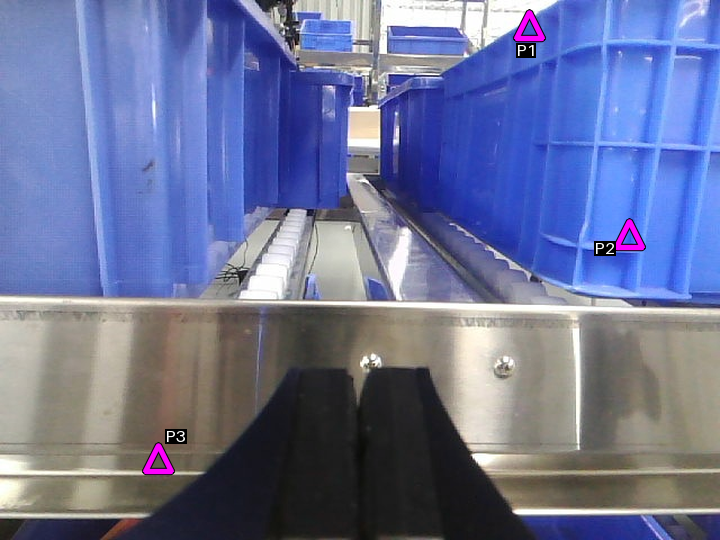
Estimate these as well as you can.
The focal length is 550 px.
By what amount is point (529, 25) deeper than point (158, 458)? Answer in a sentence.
Point (529, 25) is farther by 4.6 in.
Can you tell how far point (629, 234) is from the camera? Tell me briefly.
11.6 in or so.
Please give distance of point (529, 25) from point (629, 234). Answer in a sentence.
I get 5.9 in.
